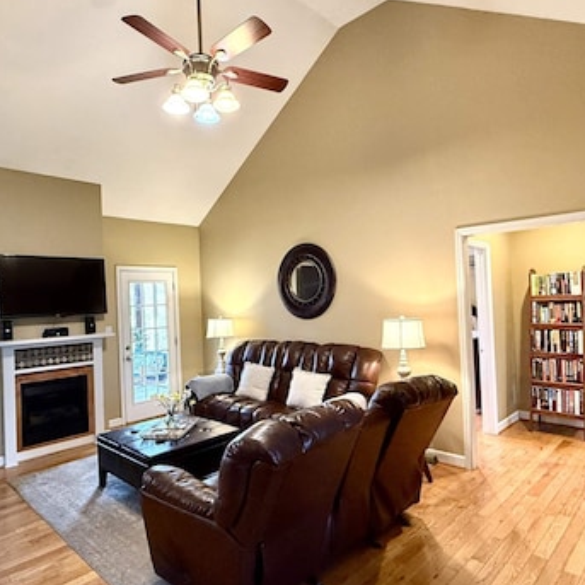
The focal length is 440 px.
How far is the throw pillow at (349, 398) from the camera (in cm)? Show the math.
Edge pixels: (323, 401), (368, 407)
Actual size ≈ 23.8 cm
Size in the image = √((368 − 323)² + (407 − 401)²) = 45 px
Distance from the camera = focal length × actual size / size in the image = 440 × 23.8 / 45 = 232.7 cm
